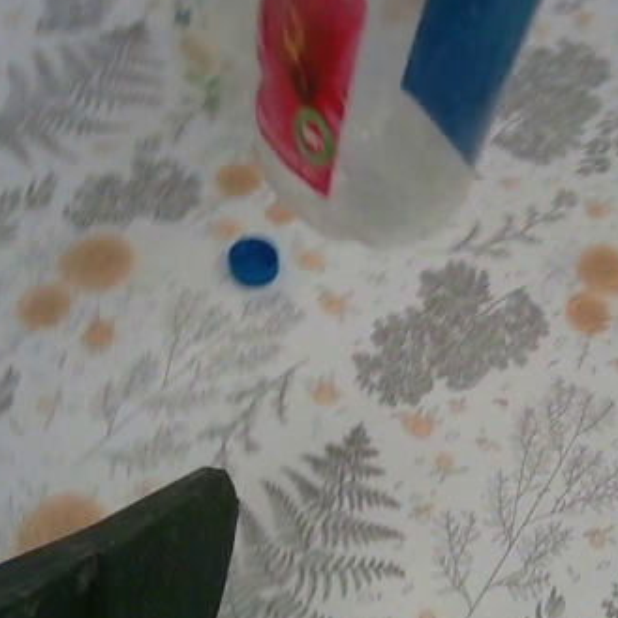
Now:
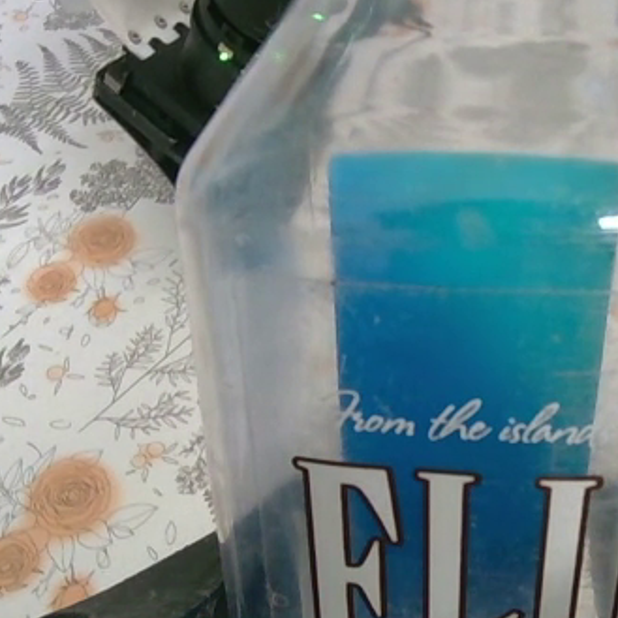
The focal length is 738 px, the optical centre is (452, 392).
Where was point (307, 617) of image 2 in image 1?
moved
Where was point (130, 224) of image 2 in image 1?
[127, 244]
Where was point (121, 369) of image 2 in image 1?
[116, 399]
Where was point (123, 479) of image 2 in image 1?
hidden
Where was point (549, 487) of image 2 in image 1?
out of view
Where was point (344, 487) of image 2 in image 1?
moved
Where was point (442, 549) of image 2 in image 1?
out of view
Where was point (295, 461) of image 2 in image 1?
moved
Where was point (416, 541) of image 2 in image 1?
moved
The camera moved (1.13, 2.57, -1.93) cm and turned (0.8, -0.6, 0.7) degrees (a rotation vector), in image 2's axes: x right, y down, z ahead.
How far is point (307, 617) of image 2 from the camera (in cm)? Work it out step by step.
Match in image 1: it moved, so can't triangulate
Estimated depth ≈ 6.8 cm
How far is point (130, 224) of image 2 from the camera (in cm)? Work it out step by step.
Match in image 1: (127, 244)
Lens distortion: small
With the camera's turn undone = (127, 244) rotated by (-0.8, 0.6, -0.7) degrees = (135, 259)
Parallax in y = 259 − 224 = 35 px
Pixels from centre = 259 − 392 = -133 px
Depth = (focal length × move down − pixels from centre × move ahead) / parallax = (738 × 2.57 − (-133) × (-1.93)) / 35 = (1896.66 − 256.69) / 35 = 1639.97 / 35 = 46.9 cm
